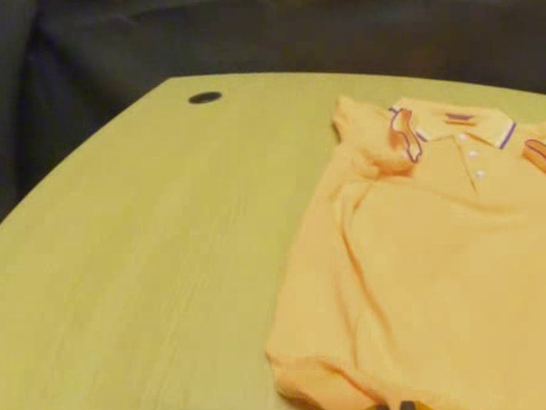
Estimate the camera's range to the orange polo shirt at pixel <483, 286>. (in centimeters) I'd estimate 24.9 centimeters.
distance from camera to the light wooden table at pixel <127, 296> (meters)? The light wooden table at pixel <127, 296> sits about 0.294 meters away.
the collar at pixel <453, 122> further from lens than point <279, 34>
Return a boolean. false
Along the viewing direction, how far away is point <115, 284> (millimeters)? Looks like 307 millimeters.
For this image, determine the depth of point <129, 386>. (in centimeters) Depth: 22.6 centimeters.
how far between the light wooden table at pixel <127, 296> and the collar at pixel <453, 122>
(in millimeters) The distance is about 456 millimeters.
